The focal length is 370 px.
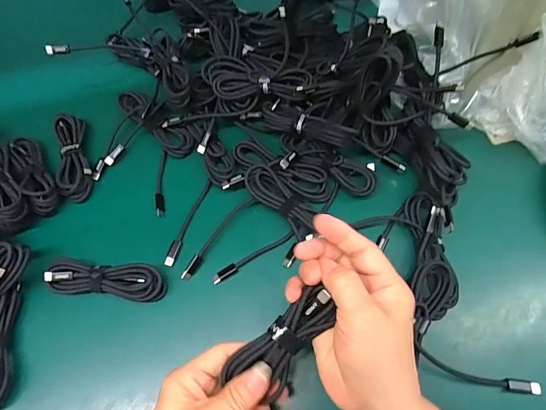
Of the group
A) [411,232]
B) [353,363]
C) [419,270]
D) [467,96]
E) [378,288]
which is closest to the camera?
[353,363]

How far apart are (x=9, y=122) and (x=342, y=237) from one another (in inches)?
17.40

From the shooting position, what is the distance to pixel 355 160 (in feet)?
1.305

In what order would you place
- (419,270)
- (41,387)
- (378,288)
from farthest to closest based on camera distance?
(41,387) → (419,270) → (378,288)

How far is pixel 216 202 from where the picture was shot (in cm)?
39.5

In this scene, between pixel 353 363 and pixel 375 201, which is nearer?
pixel 353 363

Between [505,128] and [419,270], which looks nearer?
[419,270]

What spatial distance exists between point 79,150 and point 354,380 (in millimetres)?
372

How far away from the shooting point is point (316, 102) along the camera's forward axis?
0.412 m

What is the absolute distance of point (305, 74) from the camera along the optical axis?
1.324 feet

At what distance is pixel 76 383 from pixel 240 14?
62.3 centimetres

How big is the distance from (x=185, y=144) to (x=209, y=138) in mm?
33

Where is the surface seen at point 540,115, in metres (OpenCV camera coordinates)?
(0.268, -0.089, 0.371)

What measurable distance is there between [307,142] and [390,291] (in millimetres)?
202

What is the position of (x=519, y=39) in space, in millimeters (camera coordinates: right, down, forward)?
(223, -149, 335)

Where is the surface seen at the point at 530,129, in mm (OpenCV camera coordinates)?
(257, -75, 369)

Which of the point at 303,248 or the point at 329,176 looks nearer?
the point at 303,248

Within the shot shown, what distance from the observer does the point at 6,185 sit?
0.382 meters

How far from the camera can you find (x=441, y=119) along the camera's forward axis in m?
0.404

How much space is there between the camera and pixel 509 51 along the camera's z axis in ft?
1.156

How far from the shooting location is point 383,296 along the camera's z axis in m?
0.239

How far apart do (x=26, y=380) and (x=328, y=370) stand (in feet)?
1.836

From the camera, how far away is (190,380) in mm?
256
